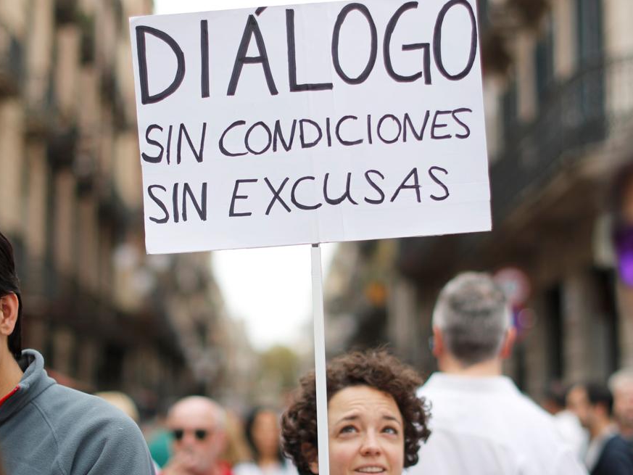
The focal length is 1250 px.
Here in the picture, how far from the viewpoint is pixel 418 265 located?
32.8m

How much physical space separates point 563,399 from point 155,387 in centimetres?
4434

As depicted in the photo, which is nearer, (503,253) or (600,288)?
(600,288)

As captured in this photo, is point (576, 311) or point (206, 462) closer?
point (206, 462)

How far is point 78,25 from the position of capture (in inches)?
1266

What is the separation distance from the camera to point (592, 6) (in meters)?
17.5

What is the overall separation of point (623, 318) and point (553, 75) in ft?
18.7

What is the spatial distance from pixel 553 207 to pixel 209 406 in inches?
465

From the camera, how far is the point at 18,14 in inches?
1021

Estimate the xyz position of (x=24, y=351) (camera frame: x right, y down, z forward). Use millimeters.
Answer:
(-805, 314, 3480)

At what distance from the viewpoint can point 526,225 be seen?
19681 mm

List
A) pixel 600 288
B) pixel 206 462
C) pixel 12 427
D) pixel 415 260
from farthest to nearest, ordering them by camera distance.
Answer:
pixel 415 260 > pixel 600 288 > pixel 206 462 > pixel 12 427

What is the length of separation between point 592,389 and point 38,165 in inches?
871

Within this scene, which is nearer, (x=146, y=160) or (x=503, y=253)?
(x=146, y=160)

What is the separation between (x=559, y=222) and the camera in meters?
19.0

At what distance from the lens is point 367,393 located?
394 cm

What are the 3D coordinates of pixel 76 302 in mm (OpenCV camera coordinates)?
(-6067, 1650, 31891)

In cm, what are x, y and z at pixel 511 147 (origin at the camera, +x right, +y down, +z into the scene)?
(332, -153, 2122)

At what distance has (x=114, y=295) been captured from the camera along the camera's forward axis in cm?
4152

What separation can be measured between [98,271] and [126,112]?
750 cm

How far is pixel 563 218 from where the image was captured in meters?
18.7

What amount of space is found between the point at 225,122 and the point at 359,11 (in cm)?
54

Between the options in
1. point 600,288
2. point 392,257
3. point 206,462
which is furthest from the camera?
point 392,257
